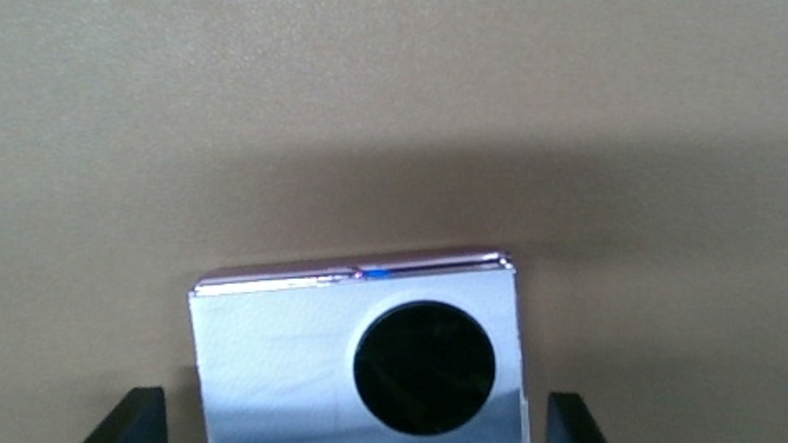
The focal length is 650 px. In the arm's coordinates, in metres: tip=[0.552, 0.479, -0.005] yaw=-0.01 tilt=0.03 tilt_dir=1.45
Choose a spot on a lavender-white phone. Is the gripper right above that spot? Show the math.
Lavender-white phone: at (282, 405)
Spot straight below the gripper: (362, 408)
Error right in the image: about -0.016 m
Error up in the image: about 0.010 m
Image right, in the arm's axes = (cos(yaw), sin(yaw)) = (cos(-0.01), sin(-0.01)) = (1.000, -0.010)
Image up, in the arm's axes = (-sin(yaw), cos(yaw)) = (0.010, 1.000)
Move = error right * image right + error up * image up = -0.016 * (1.000, -0.010) + 0.010 * (0.010, 1.000) = (-0.016, 0.010) m
Target = tip + move = (0.552, 0.479) + (-0.016, 0.010) = (0.536, 0.489) m
Length of the move = sqrt((-0.016)^2 + 0.010^2) = 0.019 m
Lined up (within 0.02 m)? 0.019 < 0.02, so yes
